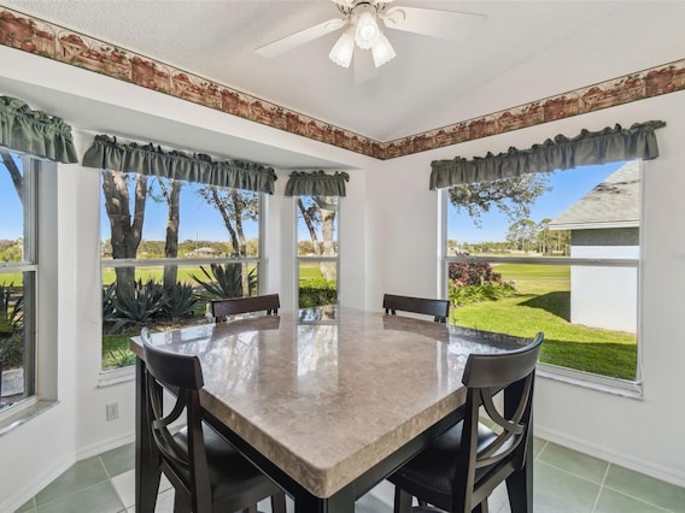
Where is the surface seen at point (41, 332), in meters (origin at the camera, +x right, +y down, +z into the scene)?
(-1.86, 0.47, 1.92)

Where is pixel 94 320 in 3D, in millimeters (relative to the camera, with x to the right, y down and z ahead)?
(-1703, 442, 2150)

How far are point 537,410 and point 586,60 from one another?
249 centimetres

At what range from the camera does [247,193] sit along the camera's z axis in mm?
3109

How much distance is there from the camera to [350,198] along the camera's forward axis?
3288 millimetres

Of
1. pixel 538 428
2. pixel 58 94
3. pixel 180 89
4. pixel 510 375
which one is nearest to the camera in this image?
pixel 510 375

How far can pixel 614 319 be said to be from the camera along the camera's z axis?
2.34 m

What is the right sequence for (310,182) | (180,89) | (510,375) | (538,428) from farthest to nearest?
1. (310,182)
2. (538,428)
3. (180,89)
4. (510,375)

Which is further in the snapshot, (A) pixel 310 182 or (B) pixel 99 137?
(A) pixel 310 182

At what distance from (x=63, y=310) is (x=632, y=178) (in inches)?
149

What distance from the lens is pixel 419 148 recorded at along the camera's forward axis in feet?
10.4

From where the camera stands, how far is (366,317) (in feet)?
6.59

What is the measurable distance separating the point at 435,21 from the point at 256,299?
1.74 meters

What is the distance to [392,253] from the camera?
3.39m

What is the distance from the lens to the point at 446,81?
8.59 ft

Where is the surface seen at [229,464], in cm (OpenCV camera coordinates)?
(-38, 70, 107)

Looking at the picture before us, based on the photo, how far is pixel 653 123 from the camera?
205 centimetres

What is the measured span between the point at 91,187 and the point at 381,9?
6.91ft

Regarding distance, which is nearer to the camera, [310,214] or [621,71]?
[621,71]

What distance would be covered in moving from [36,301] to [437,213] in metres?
3.08

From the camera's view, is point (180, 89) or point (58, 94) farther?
point (180, 89)

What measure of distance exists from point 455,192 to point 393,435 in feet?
8.75

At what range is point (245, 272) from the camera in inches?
122
